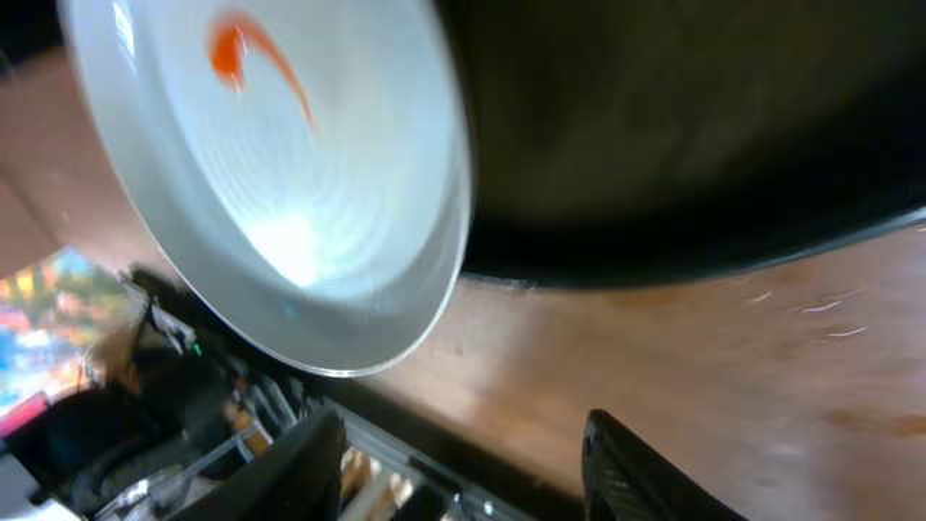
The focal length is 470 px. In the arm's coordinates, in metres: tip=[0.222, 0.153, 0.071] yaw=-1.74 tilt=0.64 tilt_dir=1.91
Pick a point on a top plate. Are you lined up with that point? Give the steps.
Top plate: at (278, 110)
Where the gripper would land if lowered straight down: (589, 248)
Error right in the picture ≈ -0.139 m
Error up in the picture ≈ 0.007 m
Picture right, in the arm's axes = (cos(yaw), sin(yaw)) = (cos(-1.74), sin(-1.74)) = (-0.168, -0.986)
Picture up, in the arm's axes = (-sin(yaw), cos(yaw)) = (0.986, -0.168)
Move = error right * picture right + error up * picture up = -0.139 * (-0.168, -0.986) + 0.007 * (0.986, -0.168) = (0.030, 0.136) m
Target = tip + move = (0.222, 0.153) + (0.030, 0.136) = (0.252, 0.289) m
Length of the move = sqrt(0.030^2 + 0.136^2) = 0.139 m
Lined up (within 0.02 m)? 0.139 >= 0.02, so no
